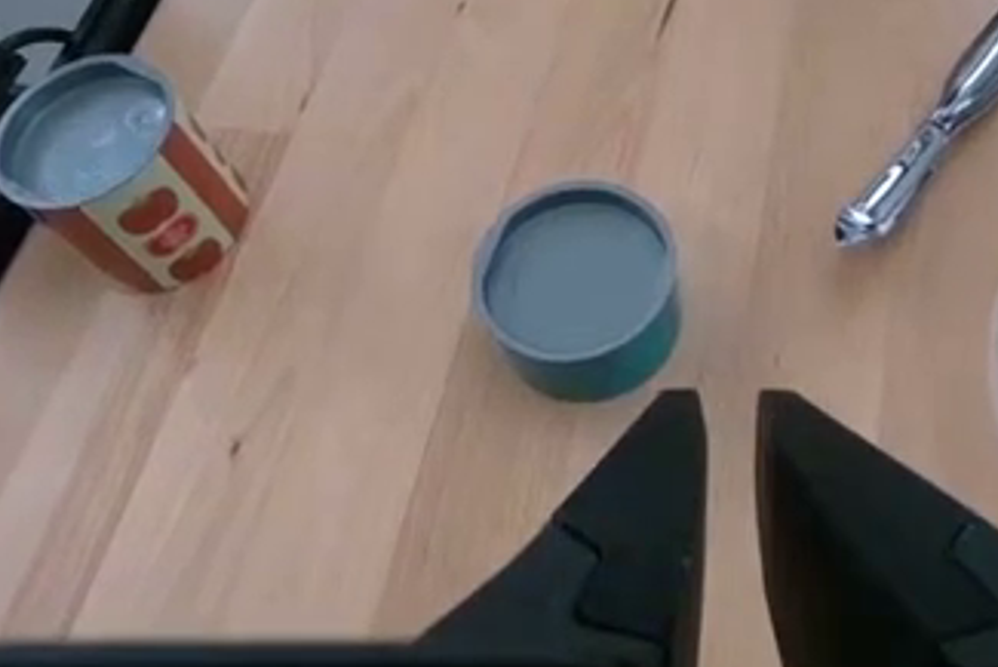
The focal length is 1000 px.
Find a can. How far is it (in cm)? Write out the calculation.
Position in the image: (109, 164)
Edge pixels: (28, 93), (230, 248)
Apparent size = √((230 - 28)² + (248 - 93)²) = 255 px
Actual size ≈ 8.6 cm
Distance = focal length × actual size / apparent size = 1000 × 8.6 / 255 = 33.7 cm
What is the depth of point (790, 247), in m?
0.34
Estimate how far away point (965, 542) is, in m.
0.07
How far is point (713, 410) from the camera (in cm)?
31.8
